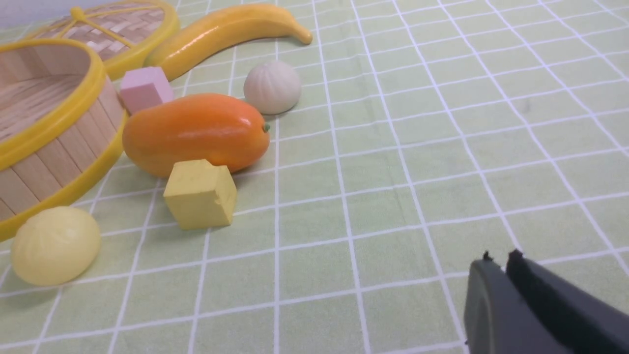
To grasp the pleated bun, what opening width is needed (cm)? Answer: 5.3
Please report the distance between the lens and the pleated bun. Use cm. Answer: 39.0
